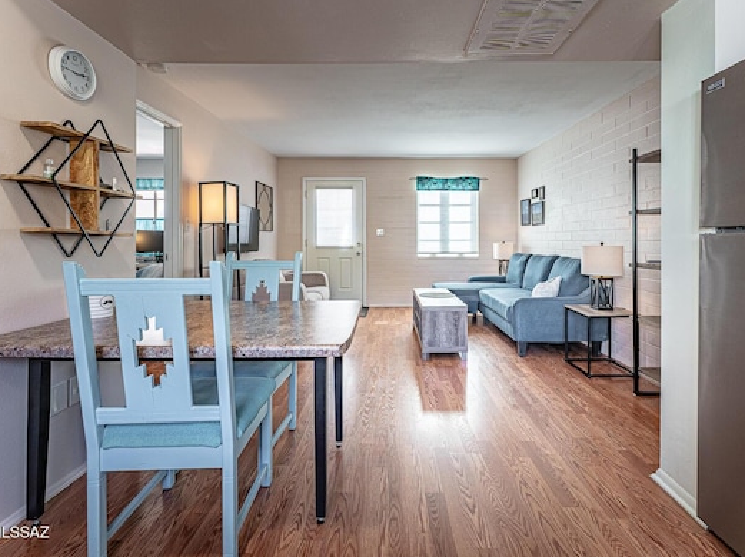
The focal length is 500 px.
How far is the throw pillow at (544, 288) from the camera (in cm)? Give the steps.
Opposite edges: (530, 294), (560, 284)
Physical span: about 30.0 cm
Span in the image = sqrt((560 - 530)^2 + (294 - 284)^2) = 32 px
Distance from the camera = focal length * physical span / span in the image = 500 * 30.0 / 32 = 468.8 cm
